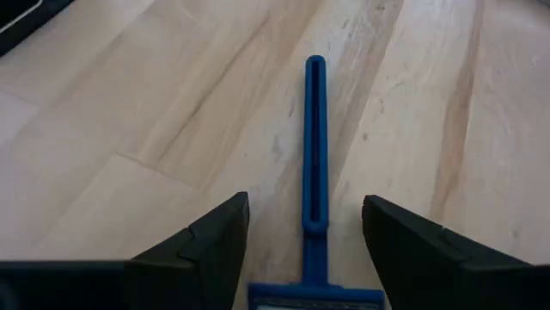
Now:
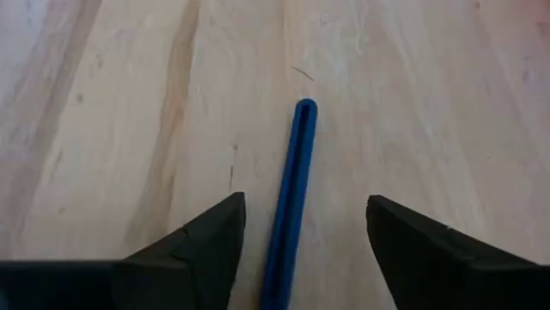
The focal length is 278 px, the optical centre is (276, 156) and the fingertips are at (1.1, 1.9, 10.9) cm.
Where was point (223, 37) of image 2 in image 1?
[498, 108]
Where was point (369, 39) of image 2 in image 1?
out of view
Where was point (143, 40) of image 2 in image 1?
[420, 95]
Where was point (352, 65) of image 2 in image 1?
out of view
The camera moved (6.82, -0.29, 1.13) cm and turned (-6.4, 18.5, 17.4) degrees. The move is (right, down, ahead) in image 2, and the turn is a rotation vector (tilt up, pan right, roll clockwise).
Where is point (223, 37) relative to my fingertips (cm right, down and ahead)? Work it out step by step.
Match in image 1: (498, 108)
Lens distortion: small
With the camera's turn undone = (498, 108) rotated by (6.4, -18.5, -17.4) degrees = (359, 42)
Disparity in x = 359 - 223 = 136 px
Pixels from centre = 359 - 276 = 83 px
Depth = (focal length · move right - pixels from centre · move ahead) / disparity = (278 · 6.82 - 83 · 1.13) / 136 = (1895.96 - 93.79) / 136 = 1802.17 / 136 = 13.3 cm
Right of the camera = (x - centre x) · depth / focal length = (223 - 276) · 13.3 / 278 = -2.5 cm
Down from the camera = (y - centre y) · depth / focal length = (37 - 156) · 13.3 / 278 = -5.7 cm
From the fingertips = (right, down, depth) - fingertips = (-2.5, -5.7, 13.3) - (1.1, 1.9, 10.9) = (-3.6, -7.6, 2.4) cm
Would the fingertips close on that exact spot? no
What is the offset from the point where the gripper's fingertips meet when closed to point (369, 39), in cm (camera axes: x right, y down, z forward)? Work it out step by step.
Match in image 1: out of view, so can't triangulate
Depth by eye ≈ 14.7 cm
Right of the camera = (x - centre x) · depth / focal length = (369 - 276) · 14.7 / 278 = 4.9 cm
Down from the camera = (y - centre y) · depth / focal length = (39 - 156) · 14.7 / 278 = -6.2 cm
From the fingertips = (right, down, depth) - fingertips = (4.9, -6.2, 14.7) - (1.1, 1.9, 10.9) = (3.8, -8.1, 3.8) cm
Would the fingertips close on that exact spot? no
